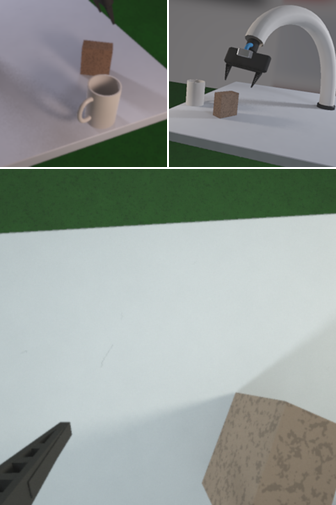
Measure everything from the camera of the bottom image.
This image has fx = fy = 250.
Work out how far the box at pixel (274, 473) is from the camera's viewpoint.

13.0 cm

How far would I have to move to get from the point at (265, 438) to the box at pixel (274, 473) in a straight line?

1.8 cm

Let me know whether the point at (264, 319) is farther from the camera than 9.5 cm. Write 1 for yes and 0 for no.

1

Which of the point at (265, 504) and the point at (212, 337) is at the greater distance from the camera?

the point at (212, 337)

Can you see whether the point at (231, 253) or the point at (294, 185) is farther from the camera?

the point at (294, 185)

Looking at this photo, what's the depth of the point at (201, 176)?

130.1 cm

